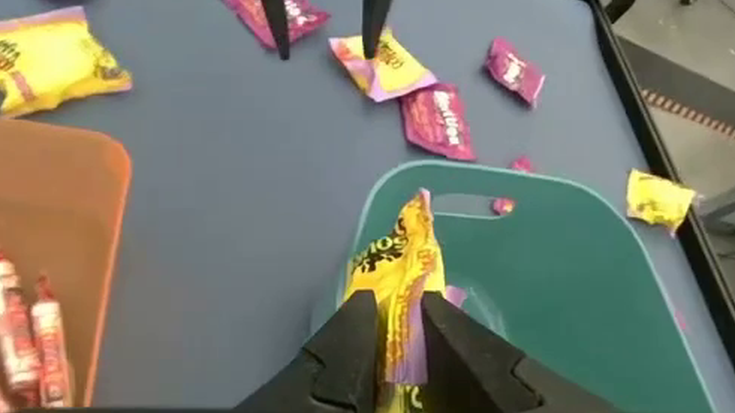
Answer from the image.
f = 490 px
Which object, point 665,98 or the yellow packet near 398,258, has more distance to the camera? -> Point 665,98
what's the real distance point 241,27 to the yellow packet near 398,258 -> Roughly 13.7 inches
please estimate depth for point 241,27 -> Roughly 15.8 inches
